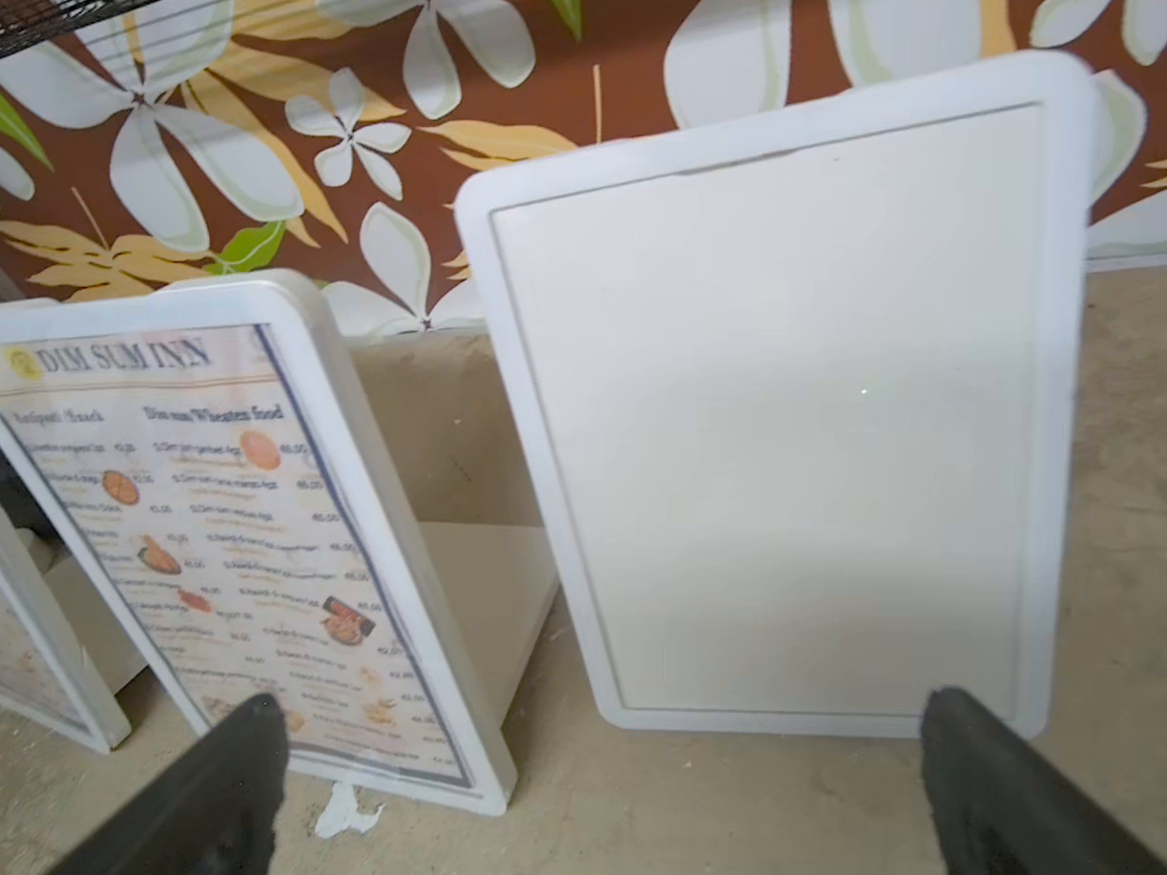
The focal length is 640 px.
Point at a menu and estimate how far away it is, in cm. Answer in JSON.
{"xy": [156, 425], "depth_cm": 21.4}
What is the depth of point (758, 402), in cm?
20.3
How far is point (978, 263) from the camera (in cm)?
17.3
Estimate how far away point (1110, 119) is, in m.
0.39
